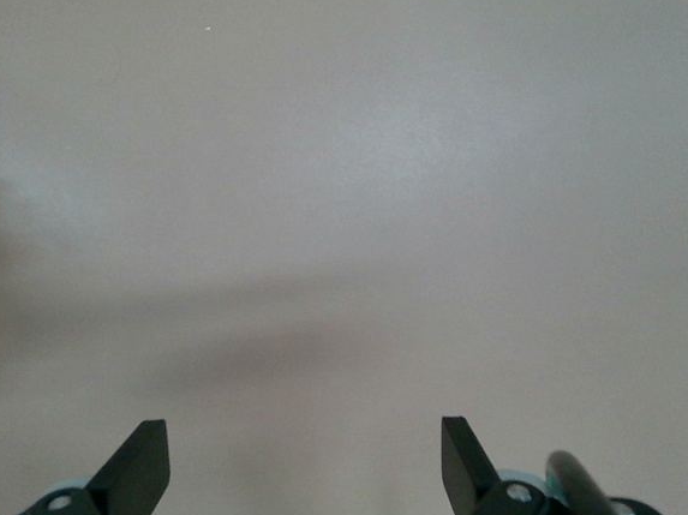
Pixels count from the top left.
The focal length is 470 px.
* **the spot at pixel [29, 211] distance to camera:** 61.9 cm
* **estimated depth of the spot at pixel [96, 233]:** 62.2 cm
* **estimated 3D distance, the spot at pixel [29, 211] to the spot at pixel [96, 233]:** 9.7 cm
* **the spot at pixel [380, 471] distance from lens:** 65.8 cm
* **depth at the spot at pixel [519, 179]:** 60.7 cm
